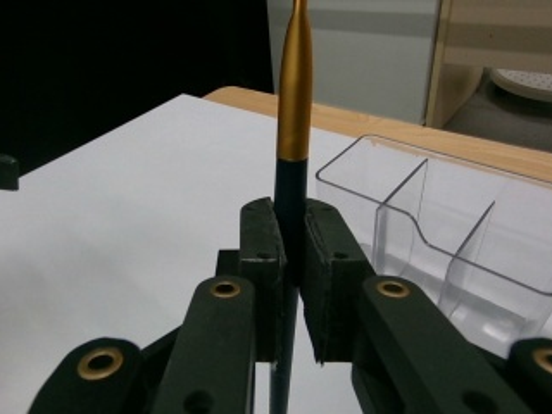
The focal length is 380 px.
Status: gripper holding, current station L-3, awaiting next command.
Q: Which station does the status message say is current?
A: Station L-3
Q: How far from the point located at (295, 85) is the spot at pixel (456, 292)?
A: approximately 15.7 cm
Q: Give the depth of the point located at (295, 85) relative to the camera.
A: approximately 8.6 cm
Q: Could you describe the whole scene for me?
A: A black robotic gripper holds a slim upright stick, dark with a gold-coloured section near the top. Behind it is a table with a light wooden edge, mostly covered by a white surface, and a clear plastic divided container sits on the right. The background is black on the left and grey on the right.
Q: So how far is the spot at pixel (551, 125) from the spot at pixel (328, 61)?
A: approximately 89.9 cm
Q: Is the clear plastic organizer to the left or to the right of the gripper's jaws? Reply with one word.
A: Right
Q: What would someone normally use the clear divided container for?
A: Sorting and storing small items
